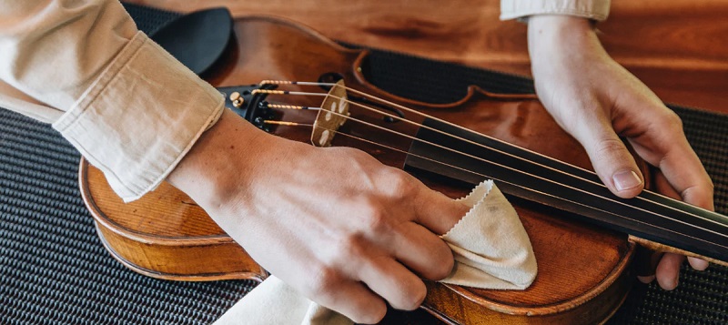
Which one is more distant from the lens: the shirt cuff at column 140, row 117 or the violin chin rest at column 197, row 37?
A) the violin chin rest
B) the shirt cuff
A)
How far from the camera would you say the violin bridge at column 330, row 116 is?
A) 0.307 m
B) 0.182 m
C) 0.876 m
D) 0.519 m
D)
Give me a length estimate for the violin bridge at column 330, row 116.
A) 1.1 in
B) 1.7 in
B)
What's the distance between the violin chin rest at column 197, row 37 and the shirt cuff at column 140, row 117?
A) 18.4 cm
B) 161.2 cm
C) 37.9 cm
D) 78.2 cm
A)
